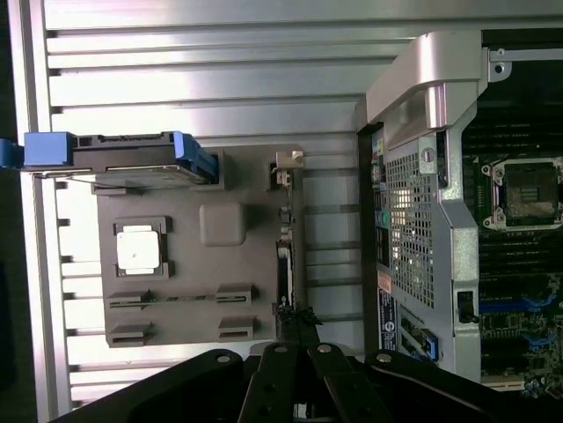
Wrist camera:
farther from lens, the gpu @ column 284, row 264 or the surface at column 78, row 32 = The surface at column 78, row 32
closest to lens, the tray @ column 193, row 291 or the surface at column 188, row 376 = The surface at column 188, row 376
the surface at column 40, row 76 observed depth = 36.6 cm
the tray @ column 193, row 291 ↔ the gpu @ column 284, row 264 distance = 12.8 cm
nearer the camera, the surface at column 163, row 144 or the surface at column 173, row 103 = The surface at column 163, row 144
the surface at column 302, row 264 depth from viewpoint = 37.3 cm
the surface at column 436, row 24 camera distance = 37.3 cm
